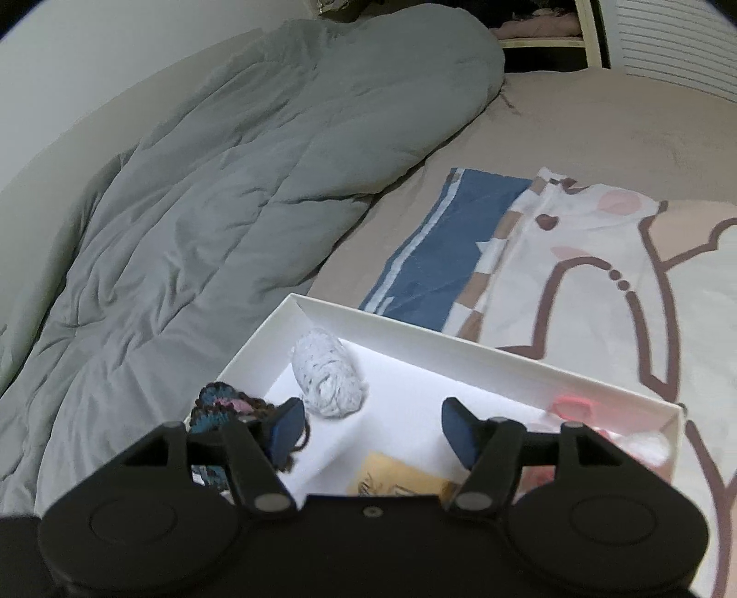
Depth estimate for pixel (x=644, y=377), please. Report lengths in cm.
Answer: 17.9 centimetres
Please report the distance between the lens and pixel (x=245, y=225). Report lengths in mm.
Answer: 336 millimetres
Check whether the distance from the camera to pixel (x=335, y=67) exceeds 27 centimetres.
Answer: yes
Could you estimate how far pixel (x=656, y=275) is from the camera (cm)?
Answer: 21.8 centimetres
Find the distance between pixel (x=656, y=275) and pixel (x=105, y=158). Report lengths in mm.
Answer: 920 millimetres
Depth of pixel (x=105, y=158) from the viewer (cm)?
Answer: 50.3 centimetres
